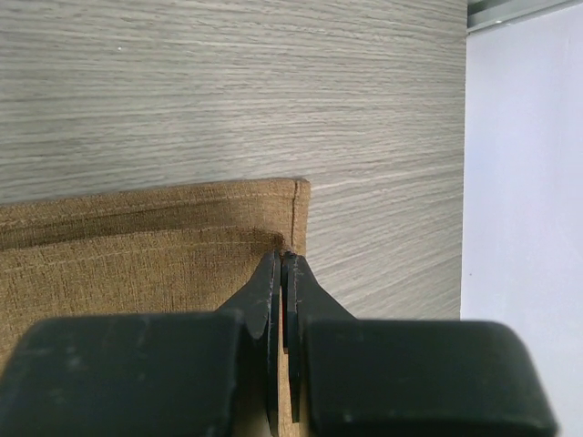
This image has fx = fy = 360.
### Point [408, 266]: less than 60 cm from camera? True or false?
True.

